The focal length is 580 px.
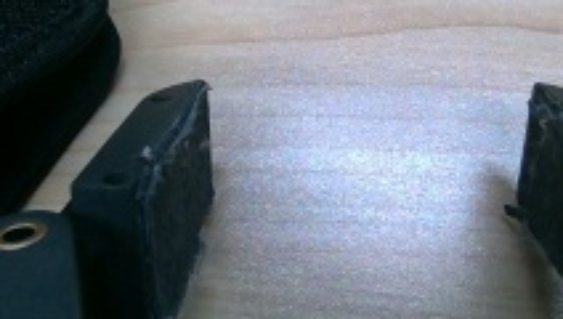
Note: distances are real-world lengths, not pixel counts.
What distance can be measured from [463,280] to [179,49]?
7.5cm

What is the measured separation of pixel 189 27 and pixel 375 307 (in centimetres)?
7.2

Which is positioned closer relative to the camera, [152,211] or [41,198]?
[152,211]

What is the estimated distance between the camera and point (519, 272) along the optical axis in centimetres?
10.5

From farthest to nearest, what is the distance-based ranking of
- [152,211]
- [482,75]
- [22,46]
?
[482,75] → [22,46] → [152,211]

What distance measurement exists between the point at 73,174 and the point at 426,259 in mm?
69

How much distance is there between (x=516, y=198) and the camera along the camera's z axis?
109 millimetres

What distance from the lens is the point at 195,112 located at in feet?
0.284

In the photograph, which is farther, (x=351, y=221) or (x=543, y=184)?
(x=351, y=221)

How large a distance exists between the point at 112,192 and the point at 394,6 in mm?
86

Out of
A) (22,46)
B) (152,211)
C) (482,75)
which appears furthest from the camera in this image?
(482,75)

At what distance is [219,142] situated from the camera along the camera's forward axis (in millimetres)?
118

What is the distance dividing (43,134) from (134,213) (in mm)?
53

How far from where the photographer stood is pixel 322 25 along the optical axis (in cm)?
12.8

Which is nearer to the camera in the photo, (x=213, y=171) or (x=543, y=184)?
(x=543, y=184)

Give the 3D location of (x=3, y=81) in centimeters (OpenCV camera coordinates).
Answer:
(-4.5, -1.3, 9.6)

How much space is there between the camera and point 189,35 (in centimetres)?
12.8

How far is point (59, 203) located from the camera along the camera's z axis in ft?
0.373

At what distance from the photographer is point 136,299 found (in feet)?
0.235

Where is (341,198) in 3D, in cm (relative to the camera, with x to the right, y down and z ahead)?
(1.2, 0.7, 11.2)

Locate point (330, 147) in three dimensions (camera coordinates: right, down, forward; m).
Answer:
(0.010, -0.003, 0.116)

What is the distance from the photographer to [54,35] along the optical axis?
0.103 m

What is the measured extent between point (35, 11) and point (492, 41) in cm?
9.3
